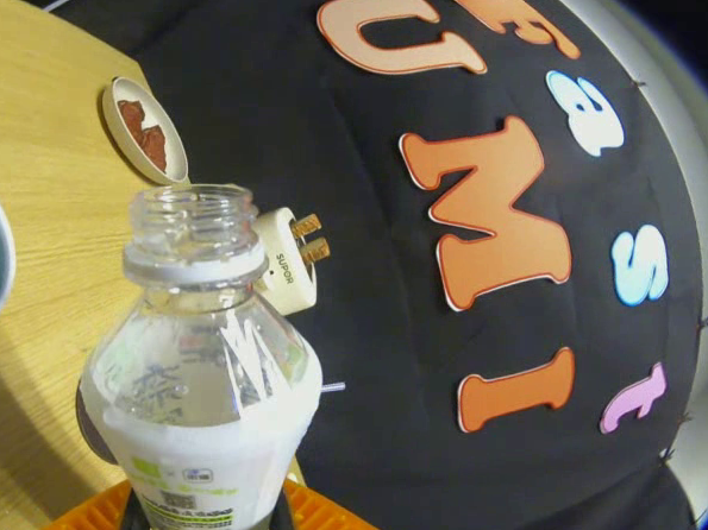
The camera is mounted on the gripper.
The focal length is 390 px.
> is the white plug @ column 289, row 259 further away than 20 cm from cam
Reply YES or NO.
YES
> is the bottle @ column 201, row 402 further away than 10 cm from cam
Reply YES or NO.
NO
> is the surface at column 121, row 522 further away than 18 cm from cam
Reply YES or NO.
NO
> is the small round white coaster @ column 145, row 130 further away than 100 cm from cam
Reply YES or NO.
NO
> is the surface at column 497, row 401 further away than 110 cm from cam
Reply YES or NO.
NO
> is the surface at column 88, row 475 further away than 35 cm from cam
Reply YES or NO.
NO
